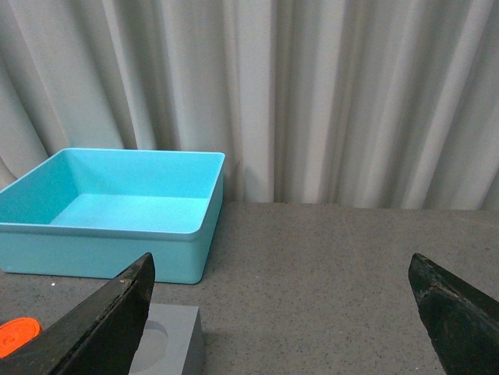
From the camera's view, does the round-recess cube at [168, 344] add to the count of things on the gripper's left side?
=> Yes.
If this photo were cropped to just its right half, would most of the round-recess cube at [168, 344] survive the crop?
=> No.
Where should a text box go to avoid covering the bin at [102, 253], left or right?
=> Right.
